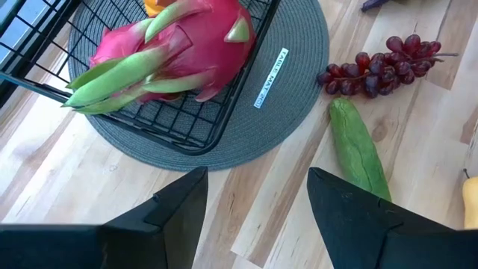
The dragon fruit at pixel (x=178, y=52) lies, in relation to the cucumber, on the left side of it in the image.
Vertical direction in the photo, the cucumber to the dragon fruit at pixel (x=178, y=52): up.
